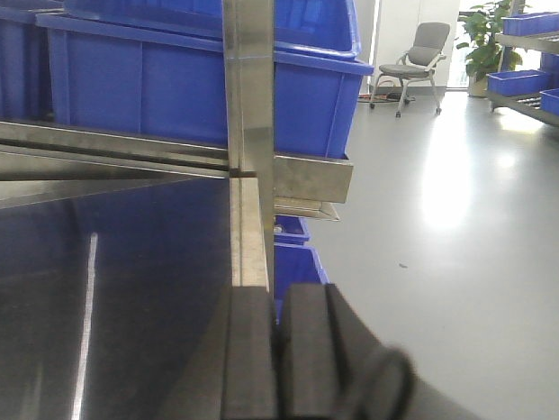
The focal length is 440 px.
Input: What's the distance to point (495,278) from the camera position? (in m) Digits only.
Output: 1.84
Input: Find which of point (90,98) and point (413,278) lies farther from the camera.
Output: point (413,278)
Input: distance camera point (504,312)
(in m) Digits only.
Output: 1.64
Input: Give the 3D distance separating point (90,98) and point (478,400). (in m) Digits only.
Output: 1.26
